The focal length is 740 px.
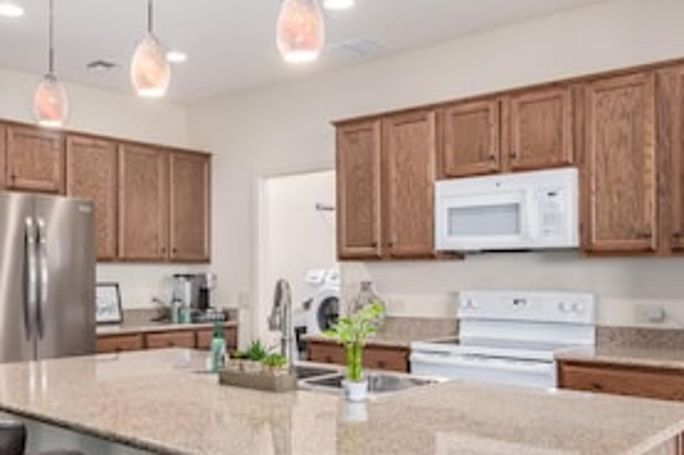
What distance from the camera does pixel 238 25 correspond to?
444 cm

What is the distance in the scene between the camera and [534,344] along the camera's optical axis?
445 centimetres

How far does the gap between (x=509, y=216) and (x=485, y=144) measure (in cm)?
45

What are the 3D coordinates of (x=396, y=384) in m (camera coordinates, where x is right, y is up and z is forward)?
(0.17, -0.53, 2.54)

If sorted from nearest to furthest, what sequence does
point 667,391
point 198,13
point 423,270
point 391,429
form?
point 391,429
point 667,391
point 198,13
point 423,270

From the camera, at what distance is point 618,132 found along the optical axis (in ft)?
13.4

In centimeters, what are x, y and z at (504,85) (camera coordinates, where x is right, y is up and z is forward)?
(94, 84, 478)

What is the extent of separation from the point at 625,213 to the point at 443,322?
52.9 inches

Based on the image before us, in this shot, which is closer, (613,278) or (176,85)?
(613,278)

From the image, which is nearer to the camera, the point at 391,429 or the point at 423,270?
the point at 391,429

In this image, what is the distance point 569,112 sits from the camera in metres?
4.23

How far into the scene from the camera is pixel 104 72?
5.29m

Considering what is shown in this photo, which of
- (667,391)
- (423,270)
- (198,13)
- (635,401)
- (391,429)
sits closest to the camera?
(391,429)

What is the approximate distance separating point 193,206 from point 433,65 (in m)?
2.23

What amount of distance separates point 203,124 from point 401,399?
464 centimetres

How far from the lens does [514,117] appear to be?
14.5ft

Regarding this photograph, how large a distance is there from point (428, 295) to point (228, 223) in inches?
75.5

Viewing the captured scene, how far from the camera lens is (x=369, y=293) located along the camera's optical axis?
5.19 metres

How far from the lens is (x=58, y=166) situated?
16.5 ft

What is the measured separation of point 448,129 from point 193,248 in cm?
244

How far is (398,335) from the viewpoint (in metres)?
5.04

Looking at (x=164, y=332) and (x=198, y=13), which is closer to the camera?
(x=198, y=13)

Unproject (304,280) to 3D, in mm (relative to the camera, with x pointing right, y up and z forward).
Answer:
(-429, -571, 7854)
